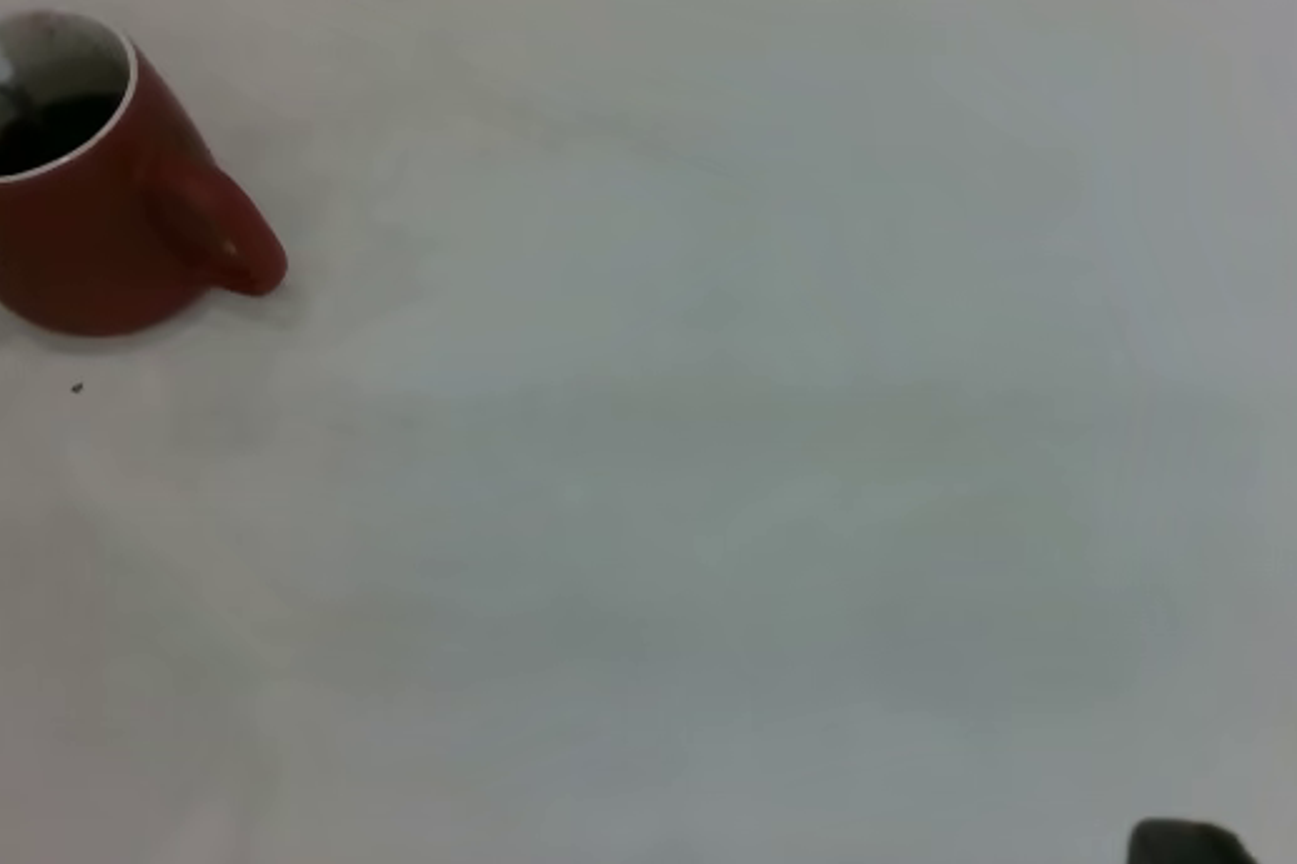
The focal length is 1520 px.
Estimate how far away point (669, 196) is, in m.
0.61
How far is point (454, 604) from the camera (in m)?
0.52
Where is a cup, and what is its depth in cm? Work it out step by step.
Pixel: (86, 219)
Endpoints: (128, 41), (128, 331)
Size in the image = 331 - 41 = 290 px
True size: about 10.8 cm
Distance = focal length * true size / size in the image = 1520 * 10.8 / 290 = 56.6 cm
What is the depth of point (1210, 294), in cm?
58.5
